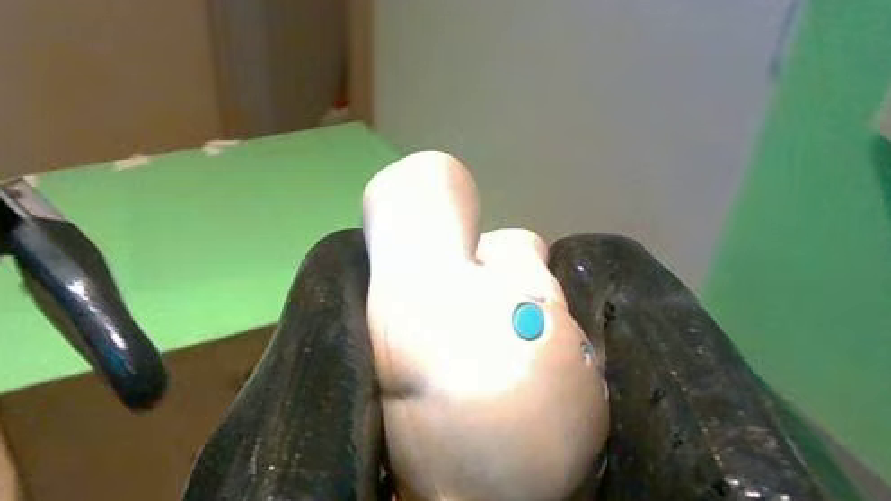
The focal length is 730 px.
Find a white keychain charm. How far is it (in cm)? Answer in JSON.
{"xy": [478, 351], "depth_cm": 7.0}
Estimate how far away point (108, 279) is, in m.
0.188
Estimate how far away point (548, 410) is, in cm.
6.8
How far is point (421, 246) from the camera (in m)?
0.080
